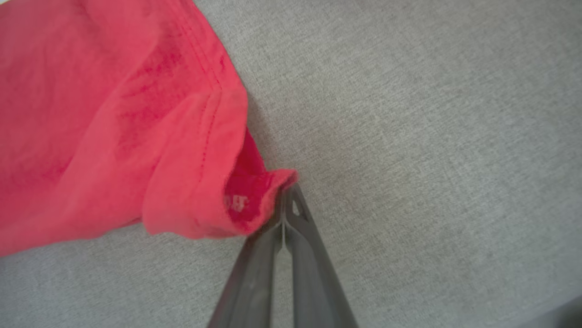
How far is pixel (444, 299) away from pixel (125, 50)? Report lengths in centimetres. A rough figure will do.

23 centimetres.

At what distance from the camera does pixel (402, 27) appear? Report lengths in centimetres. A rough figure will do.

12 centimetres.

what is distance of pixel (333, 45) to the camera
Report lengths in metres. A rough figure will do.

0.12 metres.

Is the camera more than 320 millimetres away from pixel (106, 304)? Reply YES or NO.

NO.

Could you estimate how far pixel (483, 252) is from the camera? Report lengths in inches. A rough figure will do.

4 inches.

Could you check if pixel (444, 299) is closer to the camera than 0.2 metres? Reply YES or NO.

YES.

